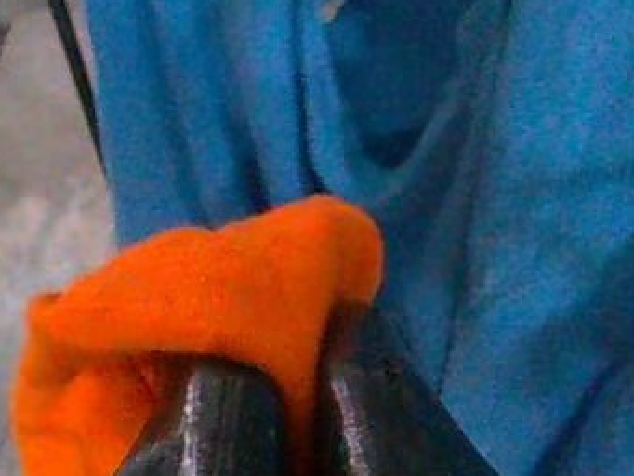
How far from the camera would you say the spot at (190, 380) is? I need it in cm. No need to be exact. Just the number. 7
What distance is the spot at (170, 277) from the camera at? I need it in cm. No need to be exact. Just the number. 8
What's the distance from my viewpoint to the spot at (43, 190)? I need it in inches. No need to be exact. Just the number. 40
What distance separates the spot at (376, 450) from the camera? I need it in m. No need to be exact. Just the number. 0.06
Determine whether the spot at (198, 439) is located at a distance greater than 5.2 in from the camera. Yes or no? no
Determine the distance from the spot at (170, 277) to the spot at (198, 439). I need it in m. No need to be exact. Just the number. 0.02
